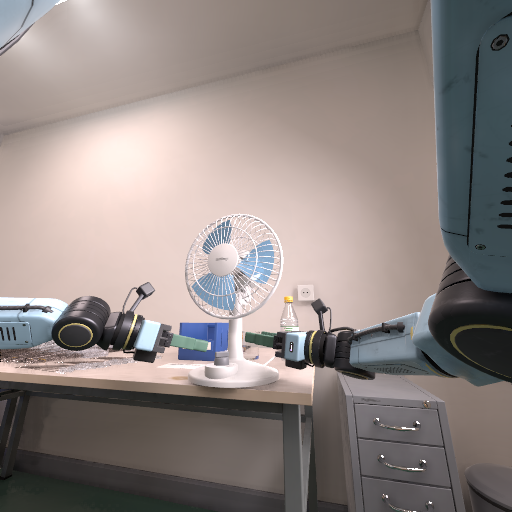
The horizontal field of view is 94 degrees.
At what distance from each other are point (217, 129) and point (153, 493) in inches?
87.14

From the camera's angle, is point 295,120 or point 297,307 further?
point 295,120

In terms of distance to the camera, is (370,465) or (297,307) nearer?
(370,465)

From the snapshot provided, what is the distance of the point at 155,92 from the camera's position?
1.993 meters

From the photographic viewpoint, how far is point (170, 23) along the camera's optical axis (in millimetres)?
1534

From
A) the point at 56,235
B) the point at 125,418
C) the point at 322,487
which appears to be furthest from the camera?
the point at 56,235

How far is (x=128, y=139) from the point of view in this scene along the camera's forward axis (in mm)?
1970

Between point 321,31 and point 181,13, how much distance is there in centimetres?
90.2

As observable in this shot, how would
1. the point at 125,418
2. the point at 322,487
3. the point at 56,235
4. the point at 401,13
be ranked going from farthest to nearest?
the point at 56,235 > the point at 401,13 > the point at 125,418 > the point at 322,487

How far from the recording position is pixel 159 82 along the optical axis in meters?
1.910

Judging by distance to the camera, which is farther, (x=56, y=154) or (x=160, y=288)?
(x=56, y=154)

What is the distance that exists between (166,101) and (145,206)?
3.146ft

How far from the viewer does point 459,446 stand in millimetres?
977

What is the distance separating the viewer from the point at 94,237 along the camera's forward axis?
69.80 inches

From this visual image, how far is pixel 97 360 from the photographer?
2.657ft

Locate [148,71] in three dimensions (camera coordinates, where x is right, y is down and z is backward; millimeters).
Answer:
(-824, -1415, -1827)

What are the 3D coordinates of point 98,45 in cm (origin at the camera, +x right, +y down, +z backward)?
(-109.5, -146.4, -165.7)

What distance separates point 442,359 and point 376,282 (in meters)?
1.082

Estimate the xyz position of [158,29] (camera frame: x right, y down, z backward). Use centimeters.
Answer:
(-64.1, -148.8, -156.6)

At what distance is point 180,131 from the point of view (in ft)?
6.062

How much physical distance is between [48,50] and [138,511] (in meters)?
2.860

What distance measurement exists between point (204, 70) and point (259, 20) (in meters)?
0.520

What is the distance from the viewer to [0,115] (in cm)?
221.7
